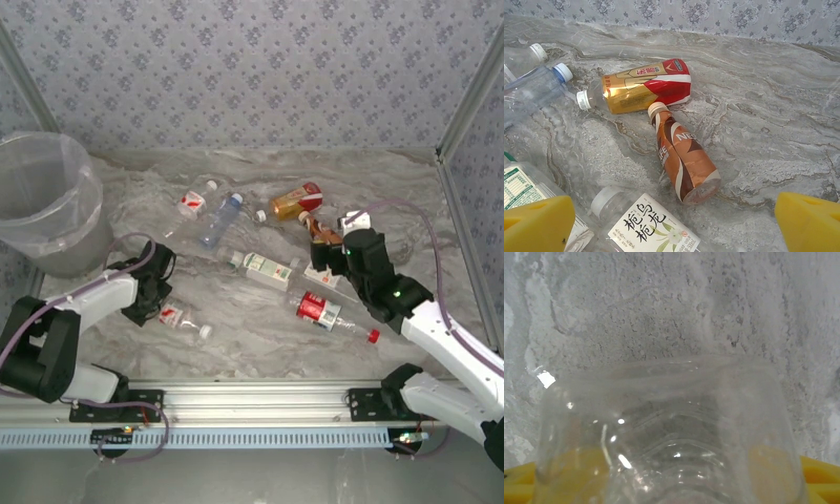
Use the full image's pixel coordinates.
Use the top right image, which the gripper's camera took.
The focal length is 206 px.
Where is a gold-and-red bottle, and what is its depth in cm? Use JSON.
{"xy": [643, 86], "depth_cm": 31.5}
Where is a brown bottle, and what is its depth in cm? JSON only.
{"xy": [685, 162], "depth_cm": 24.3}
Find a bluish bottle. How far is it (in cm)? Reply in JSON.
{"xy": [533, 86], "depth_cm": 33.9}
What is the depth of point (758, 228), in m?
0.261
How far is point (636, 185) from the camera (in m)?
0.290
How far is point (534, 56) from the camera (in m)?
0.391
